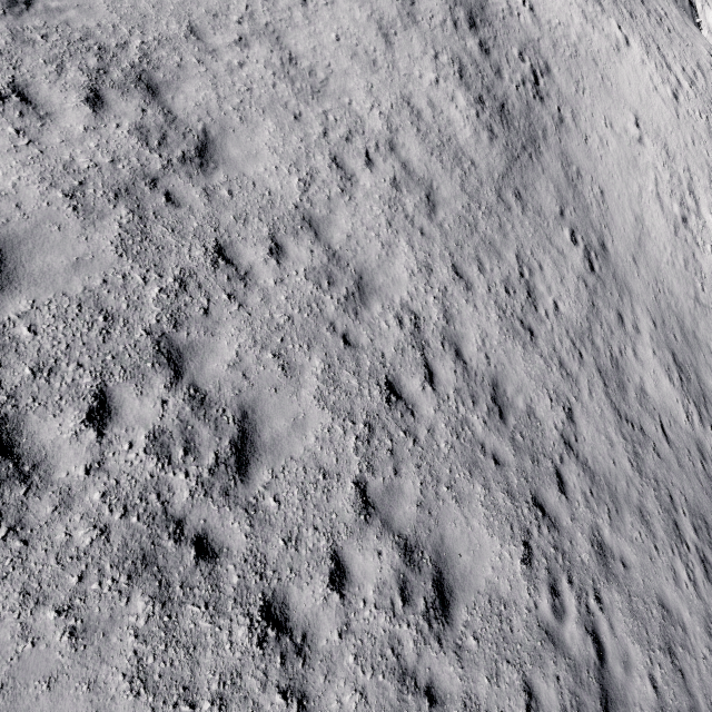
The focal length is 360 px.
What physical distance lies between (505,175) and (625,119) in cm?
1275

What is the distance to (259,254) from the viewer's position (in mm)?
6902

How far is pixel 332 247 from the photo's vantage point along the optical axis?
25.6ft

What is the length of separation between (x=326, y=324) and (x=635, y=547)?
362 inches

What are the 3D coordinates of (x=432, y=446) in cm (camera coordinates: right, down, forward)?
(151, 179, 704)

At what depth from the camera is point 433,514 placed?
6488 millimetres

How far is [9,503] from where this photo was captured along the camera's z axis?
4133 millimetres

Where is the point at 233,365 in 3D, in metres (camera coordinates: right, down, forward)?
(-2.03, 0.16, 5.88)

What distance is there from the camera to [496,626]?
6199 millimetres

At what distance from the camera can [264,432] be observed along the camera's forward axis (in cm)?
570

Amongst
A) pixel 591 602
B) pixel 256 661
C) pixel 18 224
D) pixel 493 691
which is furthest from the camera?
pixel 591 602

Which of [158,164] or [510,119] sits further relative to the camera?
[510,119]

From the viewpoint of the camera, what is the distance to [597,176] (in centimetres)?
1528

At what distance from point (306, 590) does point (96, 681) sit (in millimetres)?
2471

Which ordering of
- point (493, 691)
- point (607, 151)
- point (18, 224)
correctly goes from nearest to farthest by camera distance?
1. point (18, 224)
2. point (493, 691)
3. point (607, 151)

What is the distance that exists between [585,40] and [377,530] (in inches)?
1054

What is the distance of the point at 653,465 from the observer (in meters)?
10.3

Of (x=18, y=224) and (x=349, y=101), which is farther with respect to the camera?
(x=349, y=101)

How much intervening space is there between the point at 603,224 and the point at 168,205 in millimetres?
15681

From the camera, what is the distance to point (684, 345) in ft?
46.7

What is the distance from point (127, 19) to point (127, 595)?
1061 centimetres

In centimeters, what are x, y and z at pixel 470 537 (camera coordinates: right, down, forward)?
(213, 339, 664)
